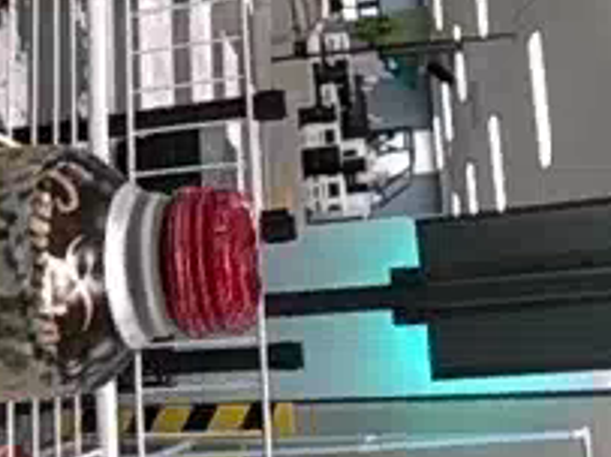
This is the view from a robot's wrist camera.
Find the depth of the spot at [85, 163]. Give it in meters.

I'd say 0.158 m.

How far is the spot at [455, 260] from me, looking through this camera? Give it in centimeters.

Somewhere near 134.7 cm.

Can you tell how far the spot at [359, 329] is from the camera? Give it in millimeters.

About 1954 mm from the camera.

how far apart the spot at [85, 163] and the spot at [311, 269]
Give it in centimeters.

approx 186.7 cm

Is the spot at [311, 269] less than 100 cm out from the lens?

No

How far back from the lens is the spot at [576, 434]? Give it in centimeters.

The depth is 180.5 cm.

